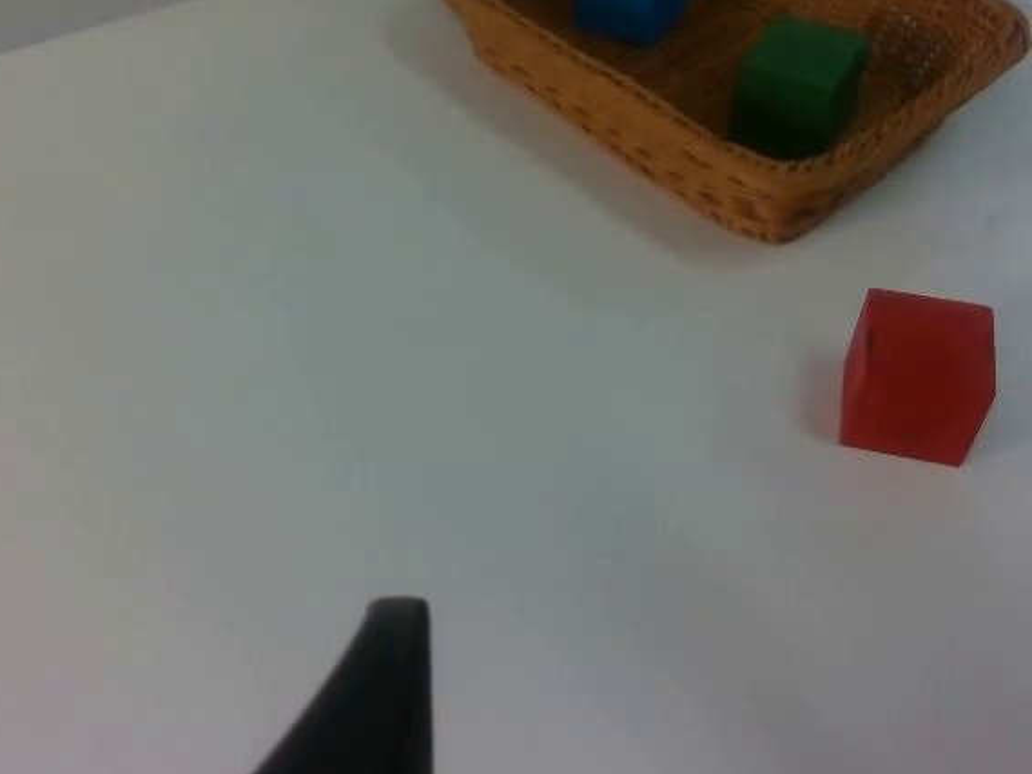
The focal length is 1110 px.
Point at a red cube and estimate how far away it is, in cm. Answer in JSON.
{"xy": [918, 376], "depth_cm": 44.2}
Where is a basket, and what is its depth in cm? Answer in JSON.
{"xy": [597, 102], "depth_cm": 56.7}
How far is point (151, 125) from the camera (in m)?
0.644
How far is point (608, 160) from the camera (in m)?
0.606
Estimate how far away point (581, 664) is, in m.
0.419
